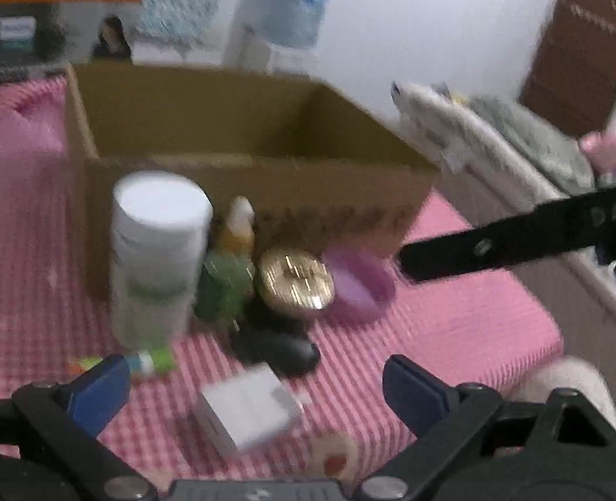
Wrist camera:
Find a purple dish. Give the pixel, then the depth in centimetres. (361, 277), 40.5 cm
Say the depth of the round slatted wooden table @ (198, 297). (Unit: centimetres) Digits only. not visible
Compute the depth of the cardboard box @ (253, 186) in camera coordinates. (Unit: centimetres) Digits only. 29.5
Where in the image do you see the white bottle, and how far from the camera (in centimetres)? (159, 250), 22.0 cm
